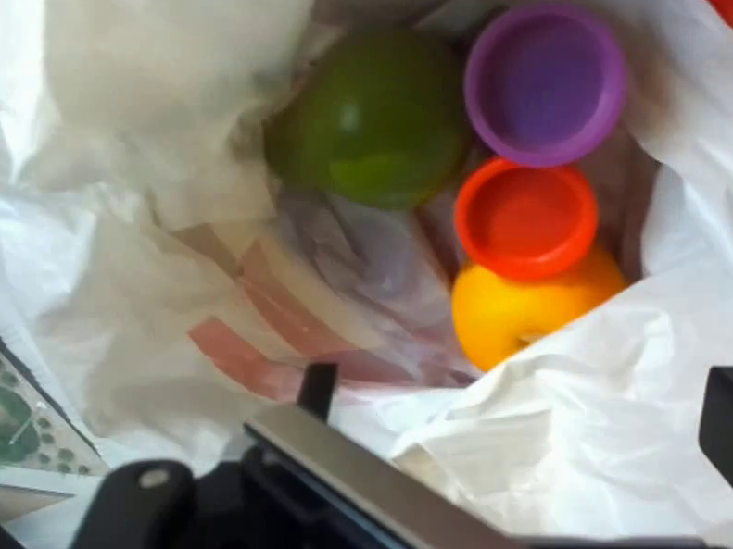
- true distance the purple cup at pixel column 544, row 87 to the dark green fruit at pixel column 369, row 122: 5.8 centimeters
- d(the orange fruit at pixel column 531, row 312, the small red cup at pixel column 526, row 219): 3.8 centimeters
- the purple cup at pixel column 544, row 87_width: 5.0 centimeters
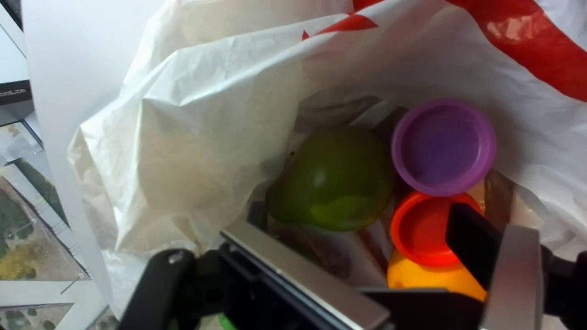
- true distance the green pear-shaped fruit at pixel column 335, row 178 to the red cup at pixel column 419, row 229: 6.2 centimeters
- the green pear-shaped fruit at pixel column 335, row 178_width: 6.5 centimeters
